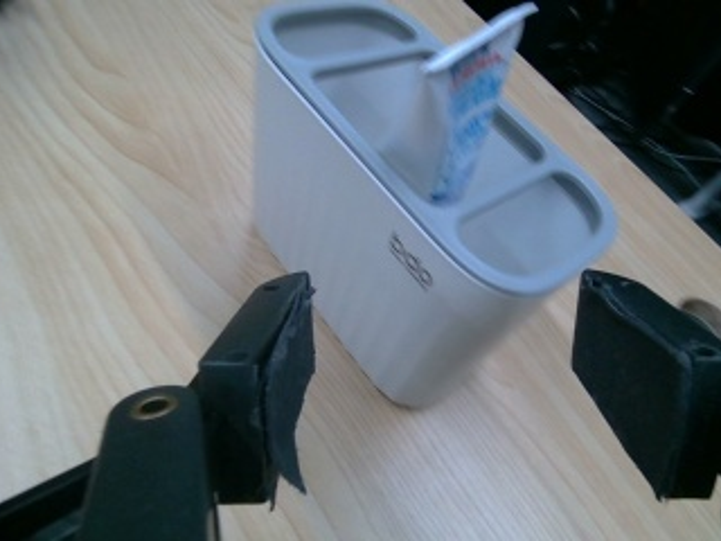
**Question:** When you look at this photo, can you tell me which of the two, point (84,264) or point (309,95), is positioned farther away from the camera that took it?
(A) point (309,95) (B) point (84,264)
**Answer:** (B)

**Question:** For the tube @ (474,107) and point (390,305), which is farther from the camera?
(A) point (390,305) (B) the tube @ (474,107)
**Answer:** (A)

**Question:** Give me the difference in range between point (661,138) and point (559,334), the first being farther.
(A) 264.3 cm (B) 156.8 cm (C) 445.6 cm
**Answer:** (B)

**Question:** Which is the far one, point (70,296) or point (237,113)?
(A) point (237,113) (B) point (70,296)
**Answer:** (A)

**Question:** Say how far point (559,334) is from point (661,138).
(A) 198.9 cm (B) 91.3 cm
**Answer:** (A)

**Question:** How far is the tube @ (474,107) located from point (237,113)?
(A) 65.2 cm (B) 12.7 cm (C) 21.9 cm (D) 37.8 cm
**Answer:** (C)

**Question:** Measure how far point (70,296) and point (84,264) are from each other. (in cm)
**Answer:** 1.8 cm

